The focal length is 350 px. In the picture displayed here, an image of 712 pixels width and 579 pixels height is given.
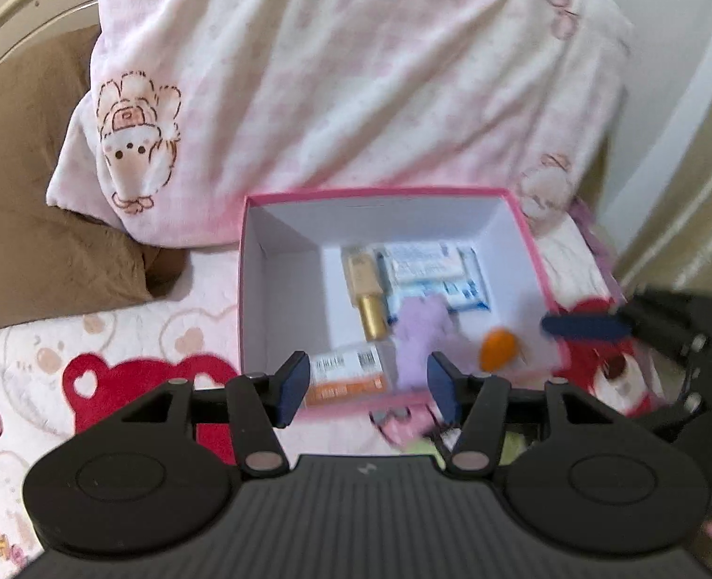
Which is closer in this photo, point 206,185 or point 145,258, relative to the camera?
point 206,185

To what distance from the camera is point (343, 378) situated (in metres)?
0.332

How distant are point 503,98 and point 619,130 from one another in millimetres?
552

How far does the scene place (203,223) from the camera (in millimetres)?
335

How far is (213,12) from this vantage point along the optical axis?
19.9cm

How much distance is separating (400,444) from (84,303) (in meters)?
0.396

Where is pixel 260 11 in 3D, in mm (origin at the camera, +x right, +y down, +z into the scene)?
(-79, -222, 209)

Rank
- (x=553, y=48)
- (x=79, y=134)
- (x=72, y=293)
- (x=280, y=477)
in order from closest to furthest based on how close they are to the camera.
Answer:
(x=280, y=477), (x=79, y=134), (x=553, y=48), (x=72, y=293)

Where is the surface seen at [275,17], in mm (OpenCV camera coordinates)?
(-68, -222, 219)

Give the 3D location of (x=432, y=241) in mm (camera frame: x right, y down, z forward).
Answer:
(96, -60, 437)

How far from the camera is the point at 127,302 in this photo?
1.138ft

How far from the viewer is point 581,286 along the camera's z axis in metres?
0.430

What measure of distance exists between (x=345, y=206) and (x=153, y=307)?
0.830 ft

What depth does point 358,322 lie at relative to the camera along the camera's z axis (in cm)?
38.9

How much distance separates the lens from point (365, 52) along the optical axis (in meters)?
0.263

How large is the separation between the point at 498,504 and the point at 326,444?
313 mm

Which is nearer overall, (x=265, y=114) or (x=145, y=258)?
(x=265, y=114)

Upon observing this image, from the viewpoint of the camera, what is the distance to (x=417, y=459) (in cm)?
6.2

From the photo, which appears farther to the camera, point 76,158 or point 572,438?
point 76,158

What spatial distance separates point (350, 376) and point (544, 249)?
13.19 inches

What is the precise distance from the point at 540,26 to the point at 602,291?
372mm

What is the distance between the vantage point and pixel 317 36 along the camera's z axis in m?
0.243

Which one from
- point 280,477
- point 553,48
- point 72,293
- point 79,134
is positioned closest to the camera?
point 280,477
